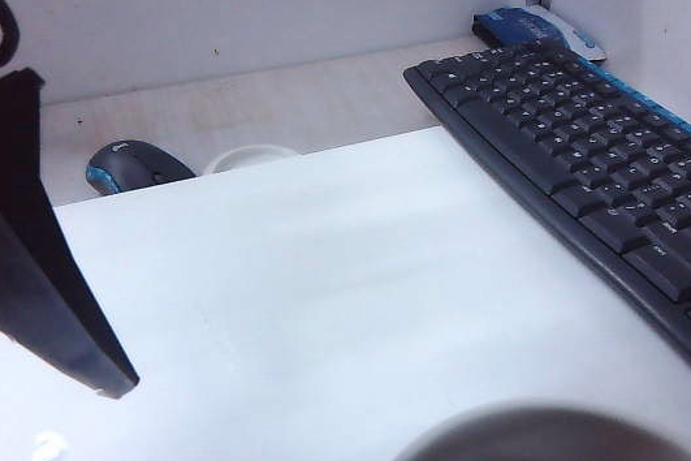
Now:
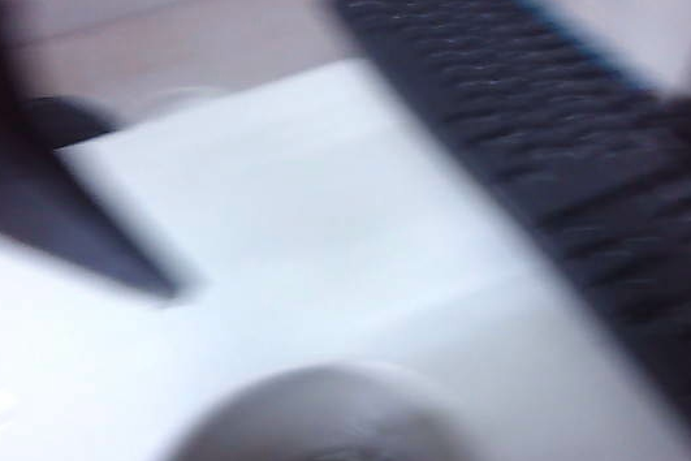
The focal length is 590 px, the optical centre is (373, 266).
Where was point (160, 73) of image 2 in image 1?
[234, 132]
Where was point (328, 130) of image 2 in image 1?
[417, 192]
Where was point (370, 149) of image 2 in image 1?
[462, 213]
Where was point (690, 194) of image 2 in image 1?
out of view
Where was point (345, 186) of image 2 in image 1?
[437, 249]
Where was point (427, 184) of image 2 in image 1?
[528, 253]
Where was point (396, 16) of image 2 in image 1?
[488, 89]
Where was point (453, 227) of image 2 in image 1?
[561, 301]
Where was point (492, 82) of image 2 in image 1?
[598, 156]
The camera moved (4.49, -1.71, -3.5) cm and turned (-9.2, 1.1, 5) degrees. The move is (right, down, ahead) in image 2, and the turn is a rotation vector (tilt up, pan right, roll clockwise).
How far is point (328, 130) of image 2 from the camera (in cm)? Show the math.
Match in image 1: (417, 192)
Lens distortion: small
Without the rotation = (417, 192) rotated by (9.2, -1.1, -5) degrees = (396, 90)
Parallax in x = 396 − 328 = 68 px
Pixels from centre = 396 − 373 = 23 px
Depth = (focal length × move right − pixels from centre × move ahead) / parallax = (590 × 4.49 − 23 × (-3.5)) / 68 = (2649.1 − (-80.5)) / 68 = 2729.6 / 68 = 40.1 cm
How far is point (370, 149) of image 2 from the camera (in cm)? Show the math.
Match in image 1: (462, 213)
Lens distortion: small
Without the rotation = (462, 213) rotated by (9.2, -1.1, -5) degrees = (444, 108)
Parallax in x = 444 − 370 = 74 px
Pixels from centre = 444 − 373 = 71 px
Depth = (focal length × move right − pixels from centre × move ahead) / parallax = (590 × 4.49 − 71 × (-3.5)) / 74 = (2649.1 − (-248.5)) / 74 = 2897.6 / 74 = 39.2 cm
